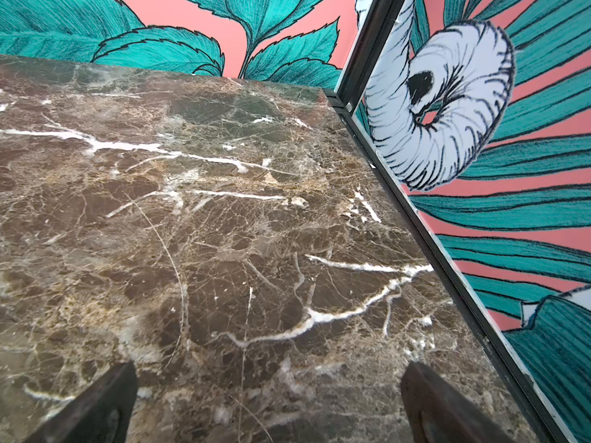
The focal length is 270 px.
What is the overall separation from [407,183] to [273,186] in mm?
219

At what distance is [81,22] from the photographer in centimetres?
30.1

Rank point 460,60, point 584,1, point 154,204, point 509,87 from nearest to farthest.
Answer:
point 154,204
point 584,1
point 509,87
point 460,60

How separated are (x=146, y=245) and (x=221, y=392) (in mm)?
106

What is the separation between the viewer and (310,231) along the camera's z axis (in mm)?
237

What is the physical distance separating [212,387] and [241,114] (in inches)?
10.57

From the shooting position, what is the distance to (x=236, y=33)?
36.6 centimetres

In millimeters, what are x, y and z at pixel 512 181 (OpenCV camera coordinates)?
(201, -35, 276)

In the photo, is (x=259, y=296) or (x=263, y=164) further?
(x=263, y=164)

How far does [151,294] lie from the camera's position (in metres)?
0.17

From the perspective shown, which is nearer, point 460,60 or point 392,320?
point 392,320

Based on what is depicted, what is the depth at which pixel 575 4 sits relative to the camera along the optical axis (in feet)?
0.77

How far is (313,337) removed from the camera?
0.18 m

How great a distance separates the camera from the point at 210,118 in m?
0.29

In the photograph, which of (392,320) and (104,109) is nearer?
(392,320)

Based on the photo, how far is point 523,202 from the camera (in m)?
0.27

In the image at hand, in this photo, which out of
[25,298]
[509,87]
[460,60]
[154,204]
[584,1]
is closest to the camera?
[25,298]

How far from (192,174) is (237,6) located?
0.810 ft

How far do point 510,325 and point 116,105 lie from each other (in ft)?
1.46

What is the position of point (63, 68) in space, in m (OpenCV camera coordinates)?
(-0.261, -0.161, 0.277)

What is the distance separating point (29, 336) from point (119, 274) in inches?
2.06

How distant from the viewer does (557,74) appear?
0.24 metres

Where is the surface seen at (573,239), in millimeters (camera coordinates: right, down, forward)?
(219, 13, 239)
